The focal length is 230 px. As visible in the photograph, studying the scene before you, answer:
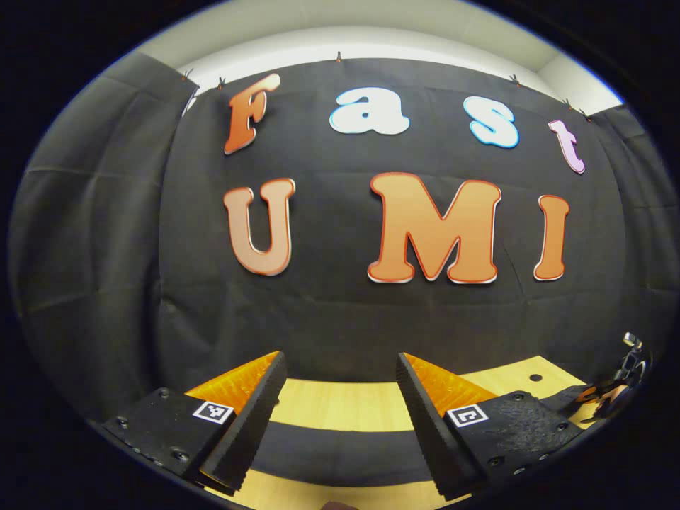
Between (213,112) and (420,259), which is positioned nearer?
(420,259)

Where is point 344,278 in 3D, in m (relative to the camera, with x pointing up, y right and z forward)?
(-0.074, 0.013, 0.634)

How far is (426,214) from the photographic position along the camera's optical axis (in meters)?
0.562

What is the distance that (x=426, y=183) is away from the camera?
56.2 centimetres

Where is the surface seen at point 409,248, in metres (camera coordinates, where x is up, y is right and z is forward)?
(0.019, 0.186, 0.582)

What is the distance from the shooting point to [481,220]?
20.38 inches

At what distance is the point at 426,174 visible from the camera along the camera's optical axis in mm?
563

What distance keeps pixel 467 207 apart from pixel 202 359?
1.102m

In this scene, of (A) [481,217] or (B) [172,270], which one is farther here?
(B) [172,270]

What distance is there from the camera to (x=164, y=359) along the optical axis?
0.598 m

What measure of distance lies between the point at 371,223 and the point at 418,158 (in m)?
0.261

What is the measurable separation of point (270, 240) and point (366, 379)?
595mm

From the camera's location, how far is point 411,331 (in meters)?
0.587

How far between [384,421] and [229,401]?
1.761ft

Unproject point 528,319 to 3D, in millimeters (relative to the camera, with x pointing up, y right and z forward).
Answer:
(-205, 536, 456)

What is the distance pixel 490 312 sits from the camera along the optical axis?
50.4cm

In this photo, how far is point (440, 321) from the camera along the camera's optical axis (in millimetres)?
559

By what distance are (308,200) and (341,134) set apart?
0.271m

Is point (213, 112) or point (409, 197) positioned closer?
point (409, 197)

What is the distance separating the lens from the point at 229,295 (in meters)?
0.750

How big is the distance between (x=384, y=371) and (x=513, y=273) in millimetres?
508
